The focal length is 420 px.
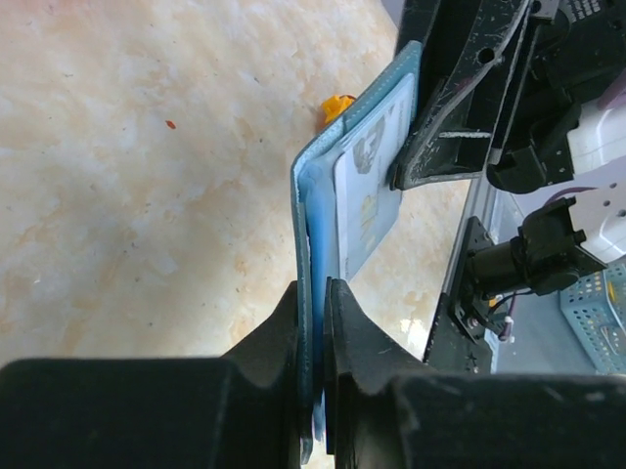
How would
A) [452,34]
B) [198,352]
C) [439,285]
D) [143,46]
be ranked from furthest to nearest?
1. [439,285]
2. [143,46]
3. [198,352]
4. [452,34]

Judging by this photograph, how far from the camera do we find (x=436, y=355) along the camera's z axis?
43.5cm

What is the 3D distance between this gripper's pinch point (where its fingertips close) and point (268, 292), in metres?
0.160

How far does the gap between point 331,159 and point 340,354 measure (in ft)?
0.240

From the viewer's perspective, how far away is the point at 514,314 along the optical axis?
626 millimetres

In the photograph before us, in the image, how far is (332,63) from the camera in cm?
46.7

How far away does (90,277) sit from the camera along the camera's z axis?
22.0 cm

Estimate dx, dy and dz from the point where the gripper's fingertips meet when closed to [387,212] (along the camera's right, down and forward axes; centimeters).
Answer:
(3.5, -3.0, 6.1)

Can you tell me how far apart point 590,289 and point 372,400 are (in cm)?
89.3

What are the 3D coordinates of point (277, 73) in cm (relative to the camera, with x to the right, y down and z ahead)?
(-3.3, -14.8, 38.9)

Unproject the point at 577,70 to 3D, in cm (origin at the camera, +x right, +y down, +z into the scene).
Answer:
(17.6, -10.9, 27.5)

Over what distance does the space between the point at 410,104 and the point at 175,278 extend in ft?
0.544

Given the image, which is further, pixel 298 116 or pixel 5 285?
pixel 298 116

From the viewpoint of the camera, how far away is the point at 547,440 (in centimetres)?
3.0

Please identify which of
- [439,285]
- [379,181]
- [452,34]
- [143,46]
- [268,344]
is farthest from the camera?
[439,285]

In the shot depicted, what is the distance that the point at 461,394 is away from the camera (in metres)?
0.032

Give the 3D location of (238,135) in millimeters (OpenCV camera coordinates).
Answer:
(-58, -77, 329)

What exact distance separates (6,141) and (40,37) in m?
0.071

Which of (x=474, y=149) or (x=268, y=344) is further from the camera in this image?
(x=474, y=149)

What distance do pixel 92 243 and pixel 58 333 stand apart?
0.160 feet

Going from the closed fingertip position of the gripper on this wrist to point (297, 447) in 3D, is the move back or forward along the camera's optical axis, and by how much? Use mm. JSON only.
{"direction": "back", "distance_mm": 47}

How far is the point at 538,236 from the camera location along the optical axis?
18.47 inches

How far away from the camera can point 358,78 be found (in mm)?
503

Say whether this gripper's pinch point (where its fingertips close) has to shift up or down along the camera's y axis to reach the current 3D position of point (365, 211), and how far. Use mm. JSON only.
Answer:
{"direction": "up", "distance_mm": 29}

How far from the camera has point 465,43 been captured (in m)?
0.209

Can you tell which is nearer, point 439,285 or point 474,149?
point 474,149

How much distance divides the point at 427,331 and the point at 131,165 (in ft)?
1.085
